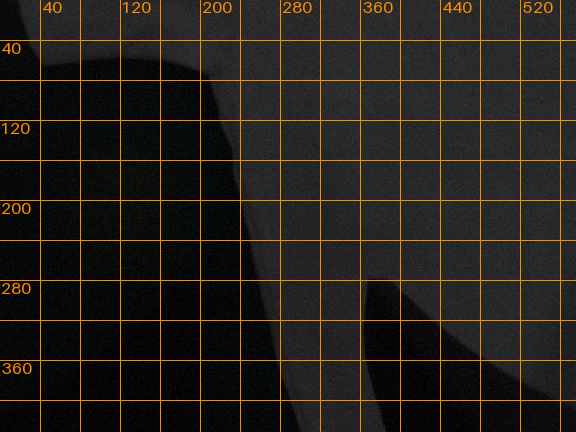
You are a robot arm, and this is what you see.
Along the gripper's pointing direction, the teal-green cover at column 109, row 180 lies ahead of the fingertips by 6.0cm.
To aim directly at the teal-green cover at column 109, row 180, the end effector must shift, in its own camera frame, up.
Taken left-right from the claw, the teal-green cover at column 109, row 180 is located 6.7cm left.
